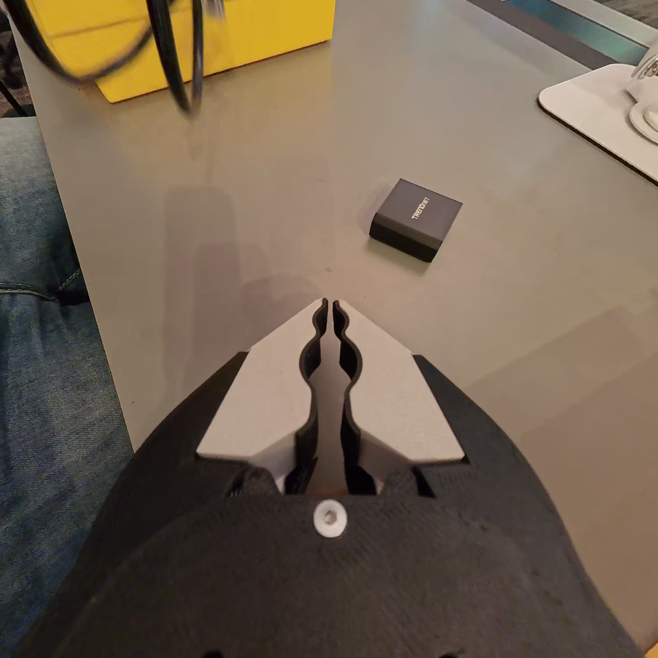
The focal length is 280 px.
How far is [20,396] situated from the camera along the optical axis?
0.182 metres

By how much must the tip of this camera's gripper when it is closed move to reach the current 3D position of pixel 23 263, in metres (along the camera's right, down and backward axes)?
(-0.268, -0.043, -0.089)

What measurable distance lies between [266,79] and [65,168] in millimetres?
217

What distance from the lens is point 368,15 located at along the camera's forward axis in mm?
377

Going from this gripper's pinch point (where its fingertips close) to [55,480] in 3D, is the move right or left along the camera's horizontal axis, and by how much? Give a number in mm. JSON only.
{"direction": "left", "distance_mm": 168}

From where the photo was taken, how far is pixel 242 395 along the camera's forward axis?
0.080 meters

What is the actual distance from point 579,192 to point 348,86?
0.252m

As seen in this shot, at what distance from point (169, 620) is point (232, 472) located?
0.024 m

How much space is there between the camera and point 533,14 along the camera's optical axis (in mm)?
395

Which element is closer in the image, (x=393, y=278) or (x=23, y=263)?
(x=393, y=278)

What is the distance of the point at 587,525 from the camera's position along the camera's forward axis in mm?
137

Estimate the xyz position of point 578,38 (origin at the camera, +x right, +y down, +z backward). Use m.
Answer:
(0.332, -0.387, -0.368)

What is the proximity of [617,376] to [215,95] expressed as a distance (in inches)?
16.39

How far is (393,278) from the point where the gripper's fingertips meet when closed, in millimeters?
67

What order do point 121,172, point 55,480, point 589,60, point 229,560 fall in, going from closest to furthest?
point 229,560 → point 55,480 → point 121,172 → point 589,60

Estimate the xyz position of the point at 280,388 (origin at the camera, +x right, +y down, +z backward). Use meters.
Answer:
(-0.015, 0.018, -0.082)

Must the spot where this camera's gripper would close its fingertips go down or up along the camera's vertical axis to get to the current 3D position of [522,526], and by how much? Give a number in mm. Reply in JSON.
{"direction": "down", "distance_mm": 52}

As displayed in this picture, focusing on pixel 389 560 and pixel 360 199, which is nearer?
pixel 389 560

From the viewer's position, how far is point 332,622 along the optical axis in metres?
0.039

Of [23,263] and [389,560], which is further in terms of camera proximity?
[23,263]

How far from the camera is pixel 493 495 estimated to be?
5.7 centimetres

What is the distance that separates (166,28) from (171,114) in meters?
0.226

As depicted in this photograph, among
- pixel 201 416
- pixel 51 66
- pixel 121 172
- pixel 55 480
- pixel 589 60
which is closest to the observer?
pixel 201 416

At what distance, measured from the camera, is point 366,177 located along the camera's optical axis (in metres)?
0.241

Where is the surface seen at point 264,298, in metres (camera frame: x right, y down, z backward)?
(-0.044, -0.021, -0.187)

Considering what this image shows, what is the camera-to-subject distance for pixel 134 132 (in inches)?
10.06

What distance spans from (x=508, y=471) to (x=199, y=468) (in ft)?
0.225
